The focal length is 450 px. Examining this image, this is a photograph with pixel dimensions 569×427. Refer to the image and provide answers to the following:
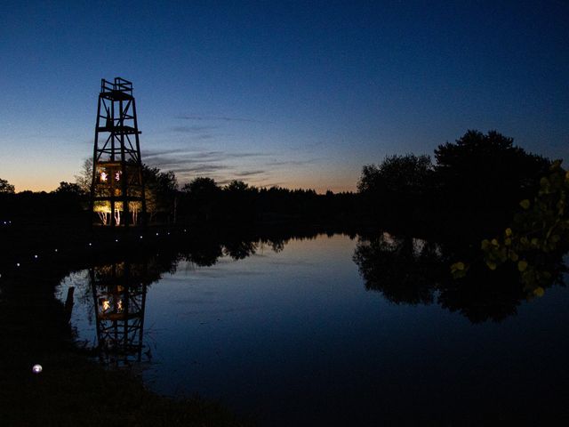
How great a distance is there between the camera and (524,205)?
9.20 feet

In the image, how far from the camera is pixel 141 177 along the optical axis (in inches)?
1925

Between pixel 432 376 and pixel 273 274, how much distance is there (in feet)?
65.8

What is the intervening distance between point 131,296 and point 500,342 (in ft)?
57.0

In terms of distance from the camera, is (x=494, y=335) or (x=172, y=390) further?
(x=494, y=335)

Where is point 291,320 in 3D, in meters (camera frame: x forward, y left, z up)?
(19.48, -0.29, -4.62)

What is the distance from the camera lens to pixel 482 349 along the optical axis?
50.7 feet

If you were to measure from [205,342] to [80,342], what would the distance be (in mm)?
4103

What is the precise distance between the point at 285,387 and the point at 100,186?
142 feet

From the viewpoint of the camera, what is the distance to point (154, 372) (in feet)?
42.1

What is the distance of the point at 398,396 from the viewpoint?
11656mm

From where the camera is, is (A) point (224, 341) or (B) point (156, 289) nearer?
(A) point (224, 341)

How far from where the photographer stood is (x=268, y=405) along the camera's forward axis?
11016 millimetres

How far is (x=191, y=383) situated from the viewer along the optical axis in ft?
39.8

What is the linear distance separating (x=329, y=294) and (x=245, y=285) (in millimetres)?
5735

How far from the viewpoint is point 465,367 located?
1365cm

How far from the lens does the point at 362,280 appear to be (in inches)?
1162

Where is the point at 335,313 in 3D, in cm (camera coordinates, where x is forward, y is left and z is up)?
(2083, -236, -461)

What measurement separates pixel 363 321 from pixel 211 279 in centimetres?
1345

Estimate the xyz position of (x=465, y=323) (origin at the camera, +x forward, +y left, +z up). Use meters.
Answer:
(18.89, -7.57, -4.59)

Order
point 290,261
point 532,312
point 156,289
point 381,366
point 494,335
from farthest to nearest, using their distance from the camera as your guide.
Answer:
1. point 290,261
2. point 156,289
3. point 532,312
4. point 494,335
5. point 381,366

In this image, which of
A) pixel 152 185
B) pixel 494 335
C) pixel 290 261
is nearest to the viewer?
pixel 494 335

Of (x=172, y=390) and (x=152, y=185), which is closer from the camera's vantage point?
(x=172, y=390)
